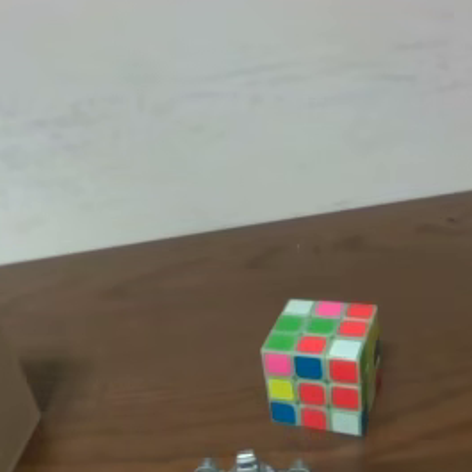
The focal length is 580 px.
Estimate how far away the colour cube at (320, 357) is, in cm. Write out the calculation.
Actual size ≈ 7.4 cm
Endpoints: (316, 427), (324, 301)
Size in pixels = √((324 − 316)² + (427 − 301)²) = 126 px
Depth = focal length × actual size / size in pixels = 580 × 7.4 / 126 = 34.1 cm
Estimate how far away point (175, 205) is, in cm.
60.9
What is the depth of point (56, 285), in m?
0.57
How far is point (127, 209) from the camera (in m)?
0.61
